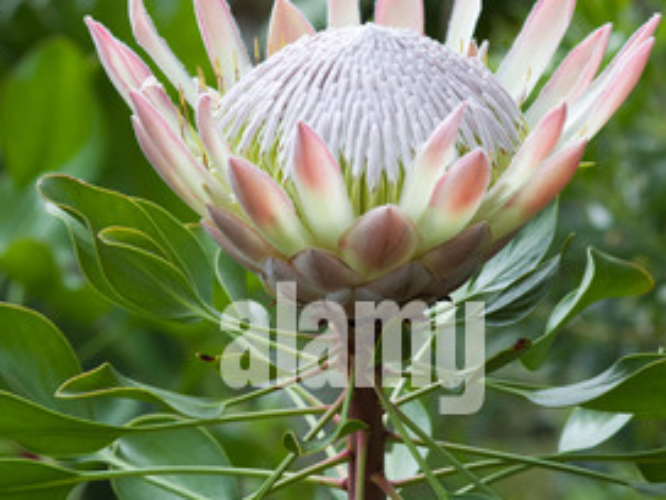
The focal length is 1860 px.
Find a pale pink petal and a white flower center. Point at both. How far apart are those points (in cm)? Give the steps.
Pale pink petal: at (539, 35), depth ~ 61.1 cm
White flower center: at (366, 101), depth ~ 55.6 cm
Difference in the image plane ~ 6.5 cm
Depth difference = 61.1 - 55.6 = 5.5 cm
Total distance = sqrt(difference in the image plane**2 + depth difference**2) = sqrt(6.5**2 + 5.5**2) = 8.5 cm
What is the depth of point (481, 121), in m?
0.564
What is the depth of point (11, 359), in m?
0.611
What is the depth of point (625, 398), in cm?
58.4
